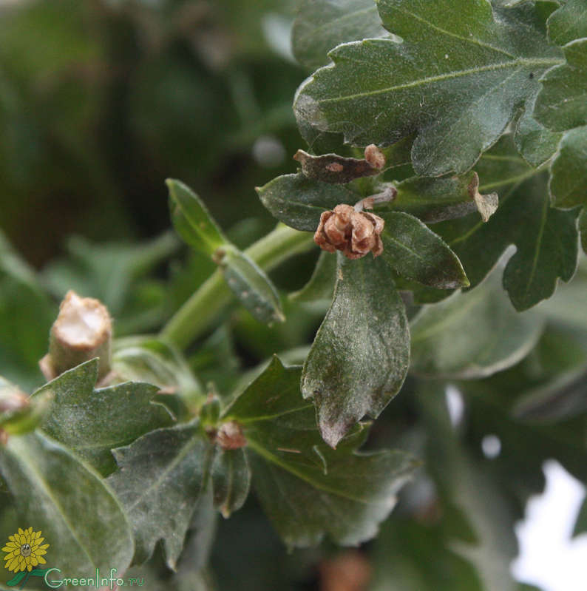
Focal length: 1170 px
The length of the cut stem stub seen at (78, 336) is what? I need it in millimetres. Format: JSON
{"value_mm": 10}
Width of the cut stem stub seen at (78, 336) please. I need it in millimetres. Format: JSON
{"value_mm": 7}
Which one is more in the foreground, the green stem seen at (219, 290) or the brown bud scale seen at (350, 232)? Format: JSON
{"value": "brown bud scale"}
